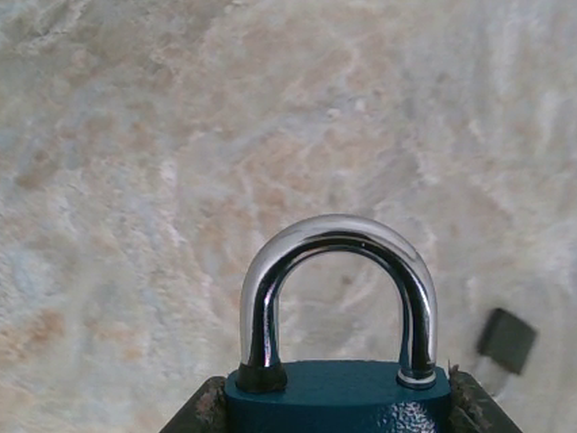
Operator: How far back from the lens is point (x=121, y=102)?
1. 22.9 cm
2. 12.5 cm
3. 6.8 cm
Robot: 1
Operator: need distance point (x=37, y=429) to point (x=121, y=102)
1. 13.6 cm
2. 50.1 cm
3. 26.1 cm
4. 7.1 cm
Robot: 1
Operator: Distance of point (x=37, y=429) from the lens?
1. 47.0 cm
2. 21.4 cm
3. 226.4 cm
4. 103.2 cm
Robot: 2
Operator: what is distance of point (x=197, y=18) to the camera
1. 24.1 cm
2. 14.2 cm
3. 8.3 cm
4. 4.9 cm
Robot: 1
Operator: Given point (x=367, y=414) and point (x=285, y=123), return the one closer to the camera.
1. point (x=285, y=123)
2. point (x=367, y=414)
Robot: 2
Operator: From where this photo was taken, how far away is point (x=103, y=37)?
1. 42.6 cm
2. 12.1 cm
3. 6.4 cm
4. 22.7 cm
Robot: 4
Operator: Could you work out the distance between point (x=367, y=414) and point (x=439, y=29)?
1. 12.5 cm
2. 6.0 cm
3. 25.8 cm
4. 2.9 cm
Robot: 3
